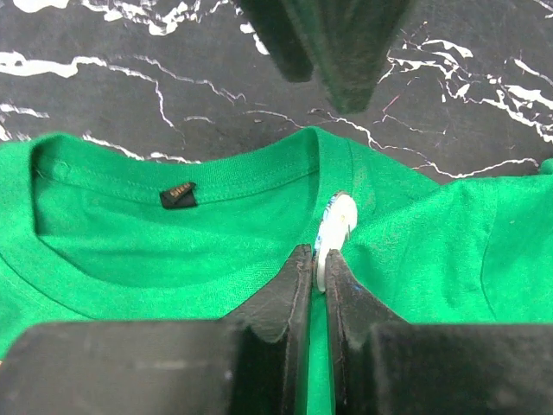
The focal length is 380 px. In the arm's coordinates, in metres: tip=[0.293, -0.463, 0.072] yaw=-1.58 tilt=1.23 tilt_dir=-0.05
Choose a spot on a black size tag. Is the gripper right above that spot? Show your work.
Black size tag: at (176, 198)
Spot straight below the gripper: (309, 277)
Error right in the picture ≈ -0.070 m
Error up in the picture ≈ 0.038 m
Picture right, in the arm's axes = (cos(yaw), sin(yaw)) = (cos(-1.58), sin(-1.58)) = (-0.009, -1.000)
Picture up, in the arm's axes = (-sin(yaw), cos(yaw)) = (1.000, -0.009)
Move = error right × picture right + error up × picture up = -0.070 × (-0.009, -1.000) + 0.038 × (1.000, -0.009) = (0.039, 0.070) m
New position = tip + move = (0.293, -0.463) + (0.039, 0.070) = (0.332, -0.393) m
Length of the move = √(0.039² + 0.070²) = 0.080 m
Lined up (within 0.02 m)? 0.080 ≥ 0.02, so no
